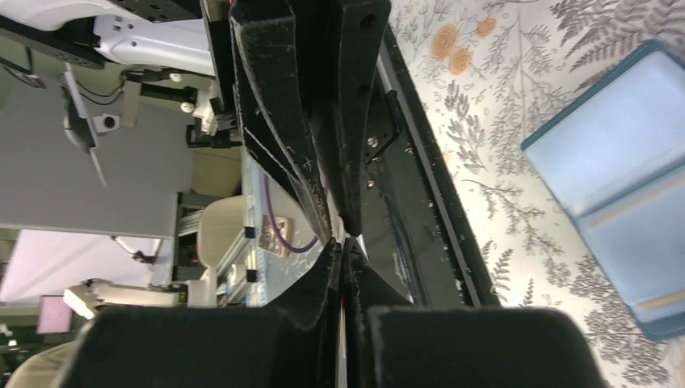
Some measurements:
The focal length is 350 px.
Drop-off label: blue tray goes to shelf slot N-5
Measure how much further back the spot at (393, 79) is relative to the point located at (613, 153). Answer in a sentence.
With the point located at (613, 153) set to zero depth, the spot at (393, 79) sits at 9.3 inches.
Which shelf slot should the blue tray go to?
N-5
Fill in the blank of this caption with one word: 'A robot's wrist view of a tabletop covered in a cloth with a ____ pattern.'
Botanical
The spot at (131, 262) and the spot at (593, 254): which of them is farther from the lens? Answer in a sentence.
Checking the spot at (131, 262) against the spot at (593, 254), the farther from the camera turns out to be the spot at (131, 262).
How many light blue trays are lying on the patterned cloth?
One
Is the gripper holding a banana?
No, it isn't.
